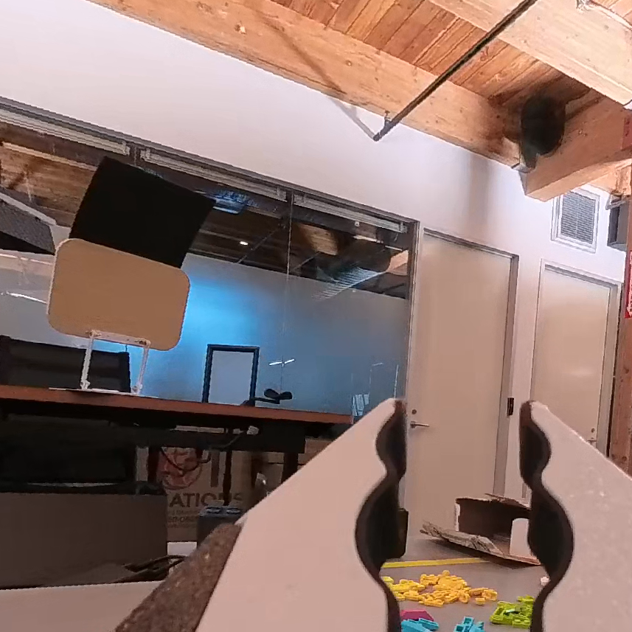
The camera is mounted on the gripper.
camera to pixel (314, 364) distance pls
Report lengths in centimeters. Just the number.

438.1

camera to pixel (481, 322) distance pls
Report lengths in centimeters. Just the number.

488.4

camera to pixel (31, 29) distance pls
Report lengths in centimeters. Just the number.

404.5

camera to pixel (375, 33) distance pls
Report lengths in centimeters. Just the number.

450.3

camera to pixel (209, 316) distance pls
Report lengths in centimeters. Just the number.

420.4

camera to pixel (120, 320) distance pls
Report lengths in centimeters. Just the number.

179.7

